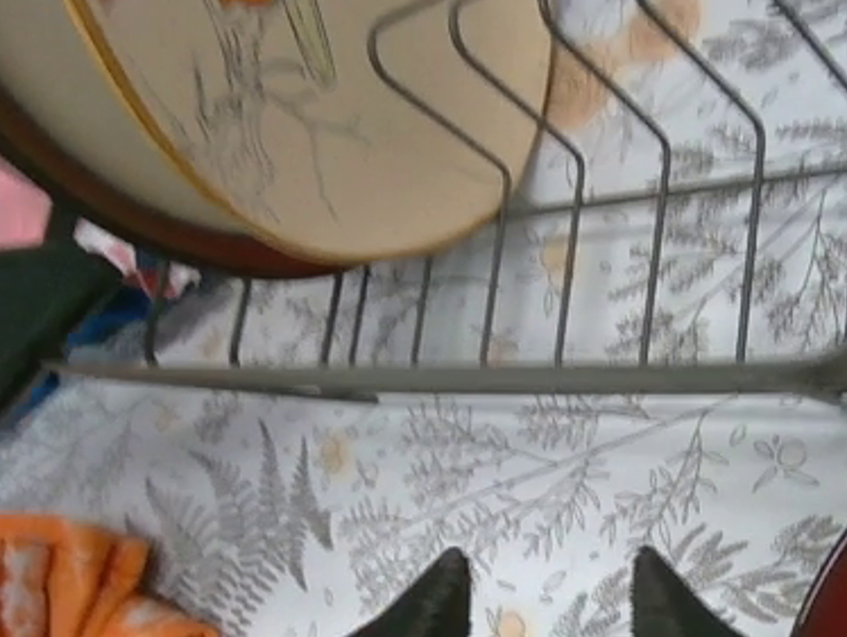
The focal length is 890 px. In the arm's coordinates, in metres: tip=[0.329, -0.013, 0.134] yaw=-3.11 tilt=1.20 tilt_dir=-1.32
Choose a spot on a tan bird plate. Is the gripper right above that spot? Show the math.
Tan bird plate: pixel (227, 17)
Going straight down, the gripper lands at: (762, 620)
Gap right in the image ≈ -0.090 m
Gap up in the image ≈ 0.143 m
Image right, in the arm's axes = (cos(yaw), sin(yaw)) = (cos(-3.11), sin(-3.11)) = (-1.000, -0.032)
Image up, in the arm's axes = (-sin(yaw), cos(yaw)) = (0.032, -1.000)
Move = gap right * image right + gap up * image up = -0.090 * (-1.000, -0.032) + 0.143 * (0.032, -1.000) = (0.095, -0.140) m
Target = tip + move = (0.329, -0.013) + (0.095, -0.140) = (0.424, -0.153) m
Length of the move = sqrt(0.095^2 + (-0.140)^2) = 0.169 m
Lined up (within 0.02 m)? 0.169 >= 0.02, so no
